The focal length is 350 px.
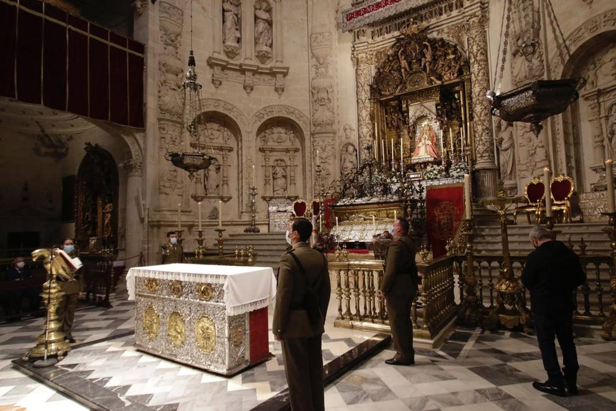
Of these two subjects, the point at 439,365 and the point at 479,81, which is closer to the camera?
the point at 439,365

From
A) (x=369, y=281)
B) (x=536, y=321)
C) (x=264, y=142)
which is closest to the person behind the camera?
(x=536, y=321)

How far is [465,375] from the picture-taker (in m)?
3.52

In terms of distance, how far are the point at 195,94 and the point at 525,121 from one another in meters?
10.2

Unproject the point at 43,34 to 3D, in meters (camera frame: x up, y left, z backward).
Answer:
(4.32, 6.69, -8.92)

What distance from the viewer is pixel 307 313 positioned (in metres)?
2.49

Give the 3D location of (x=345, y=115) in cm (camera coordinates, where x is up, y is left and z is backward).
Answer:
(362, -152, -1418)

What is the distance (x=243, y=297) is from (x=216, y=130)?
10.8 metres

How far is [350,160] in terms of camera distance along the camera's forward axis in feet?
45.1

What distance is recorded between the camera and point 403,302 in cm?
374

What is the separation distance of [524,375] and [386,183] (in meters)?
7.49

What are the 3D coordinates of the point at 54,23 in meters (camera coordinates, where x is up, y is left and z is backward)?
(4.72, 6.57, -9.16)

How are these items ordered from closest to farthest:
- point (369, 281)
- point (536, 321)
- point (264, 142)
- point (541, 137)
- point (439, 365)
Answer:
point (536, 321) → point (439, 365) → point (369, 281) → point (541, 137) → point (264, 142)

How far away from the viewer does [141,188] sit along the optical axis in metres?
11.0

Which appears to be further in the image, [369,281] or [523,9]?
[523,9]

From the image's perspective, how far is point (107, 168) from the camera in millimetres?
11617

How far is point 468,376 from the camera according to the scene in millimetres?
3498

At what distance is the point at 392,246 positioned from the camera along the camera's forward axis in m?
3.75

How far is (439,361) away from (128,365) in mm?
3504

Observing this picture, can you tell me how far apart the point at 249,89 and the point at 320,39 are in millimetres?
3526

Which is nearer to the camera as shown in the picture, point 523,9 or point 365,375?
point 365,375

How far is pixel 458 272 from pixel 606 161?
2462 mm

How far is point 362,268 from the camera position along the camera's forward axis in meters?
5.10
